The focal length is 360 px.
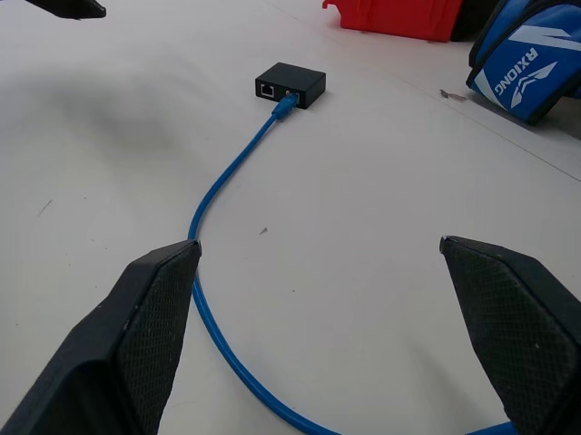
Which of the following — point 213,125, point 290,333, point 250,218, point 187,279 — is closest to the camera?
point 187,279

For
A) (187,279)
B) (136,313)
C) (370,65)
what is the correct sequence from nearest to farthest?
(136,313), (187,279), (370,65)

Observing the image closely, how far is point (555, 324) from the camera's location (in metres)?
0.060

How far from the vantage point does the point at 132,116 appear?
0.317 meters

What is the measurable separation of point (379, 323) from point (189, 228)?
125 mm

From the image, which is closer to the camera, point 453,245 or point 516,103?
point 453,245

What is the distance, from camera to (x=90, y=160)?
0.891ft

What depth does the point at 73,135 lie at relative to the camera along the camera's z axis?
29.4cm

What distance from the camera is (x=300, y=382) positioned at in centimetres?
15.8

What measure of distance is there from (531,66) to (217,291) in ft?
1.023

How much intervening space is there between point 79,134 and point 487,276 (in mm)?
318

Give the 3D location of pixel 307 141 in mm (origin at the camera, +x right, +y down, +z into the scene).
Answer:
(16, -63, 295)

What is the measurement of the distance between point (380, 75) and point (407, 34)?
0.422ft

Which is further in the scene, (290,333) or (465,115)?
(465,115)

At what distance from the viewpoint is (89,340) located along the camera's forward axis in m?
0.059

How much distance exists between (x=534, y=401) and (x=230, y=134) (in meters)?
0.273

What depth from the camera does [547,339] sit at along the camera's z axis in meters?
0.062

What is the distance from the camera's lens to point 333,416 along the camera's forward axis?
0.148m

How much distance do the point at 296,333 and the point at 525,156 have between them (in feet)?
0.826

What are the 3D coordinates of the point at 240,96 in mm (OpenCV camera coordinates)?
(-47, -118, 346)

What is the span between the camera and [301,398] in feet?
0.501

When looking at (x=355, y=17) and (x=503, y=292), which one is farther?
(x=355, y=17)

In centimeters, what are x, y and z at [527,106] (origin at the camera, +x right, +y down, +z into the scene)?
(20.6, -9.7, 30.7)
